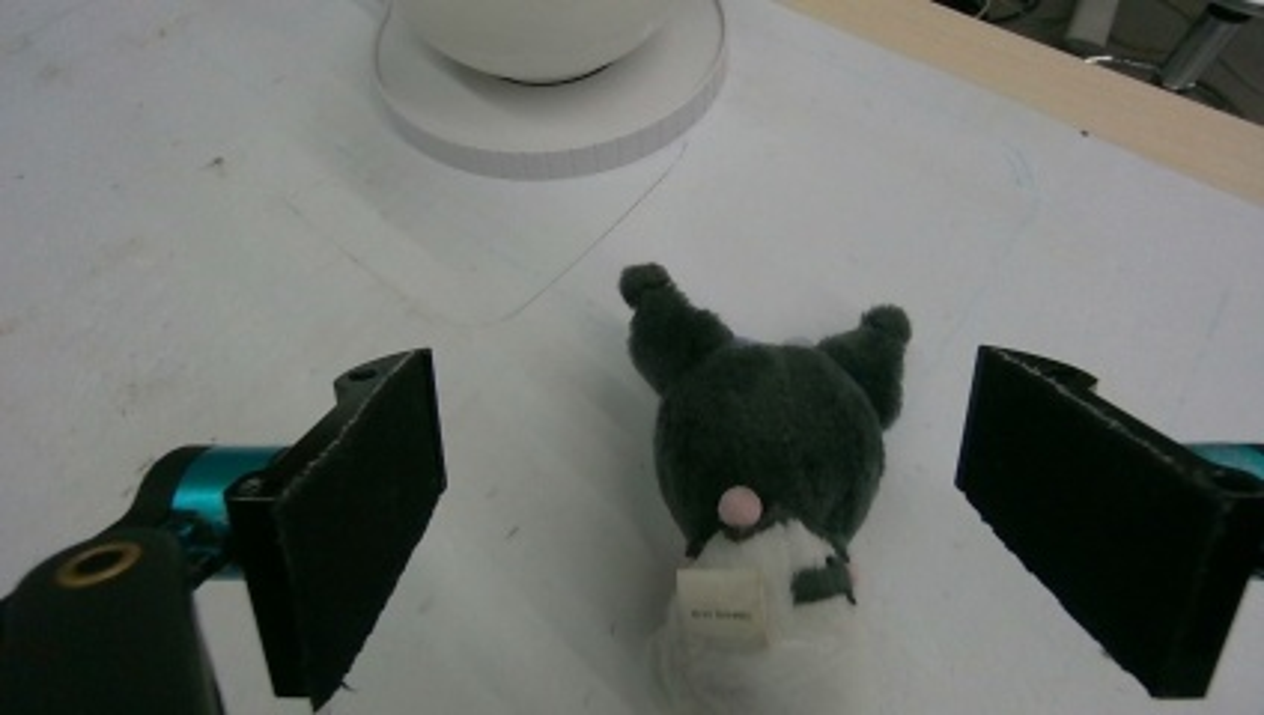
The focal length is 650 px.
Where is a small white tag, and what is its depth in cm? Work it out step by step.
Position in the image: (716, 591)
Endpoints: (681, 607), (764, 607)
Span in pixels = 764 - 681 = 83 px
True span ≈ 1.7 cm
Distance = focal length * true span / span in pixels = 650 * 1.7 / 83 = 13.3 cm
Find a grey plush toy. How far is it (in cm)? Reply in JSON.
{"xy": [779, 412], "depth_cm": 15.9}
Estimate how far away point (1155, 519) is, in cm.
6.8
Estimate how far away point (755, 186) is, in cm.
26.8
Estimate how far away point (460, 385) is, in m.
0.23
